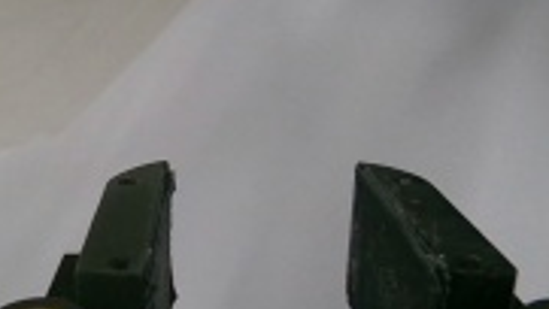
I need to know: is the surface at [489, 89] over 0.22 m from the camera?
yes

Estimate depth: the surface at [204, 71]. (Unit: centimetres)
That's 27.3 cm.

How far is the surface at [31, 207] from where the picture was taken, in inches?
About 8.6 in.

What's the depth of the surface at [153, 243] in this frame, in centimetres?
The surface at [153, 243] sits about 8.4 cm away.

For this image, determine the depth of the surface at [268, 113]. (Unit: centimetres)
About 27.2 cm from the camera.

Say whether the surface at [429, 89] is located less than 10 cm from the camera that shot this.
no

